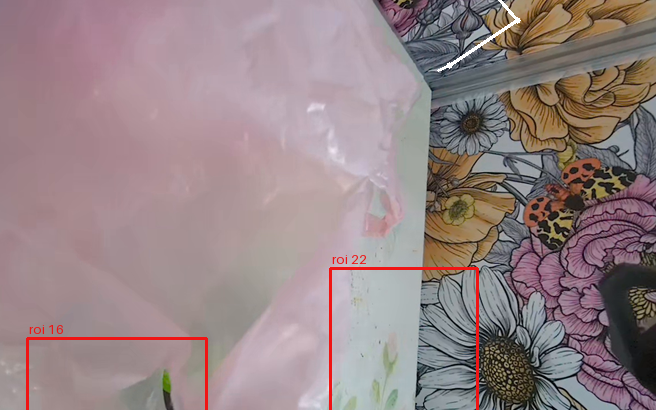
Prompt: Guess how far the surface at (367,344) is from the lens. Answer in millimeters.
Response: 577 mm.

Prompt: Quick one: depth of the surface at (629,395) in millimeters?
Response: 669 mm.

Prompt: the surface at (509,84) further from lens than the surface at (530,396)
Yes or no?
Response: Yes.

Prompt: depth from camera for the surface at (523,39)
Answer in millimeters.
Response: 805 mm.

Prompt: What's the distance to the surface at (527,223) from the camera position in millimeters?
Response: 796 mm.

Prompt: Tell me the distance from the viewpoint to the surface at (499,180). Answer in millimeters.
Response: 841 mm.

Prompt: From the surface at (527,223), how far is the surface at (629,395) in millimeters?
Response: 282 mm.

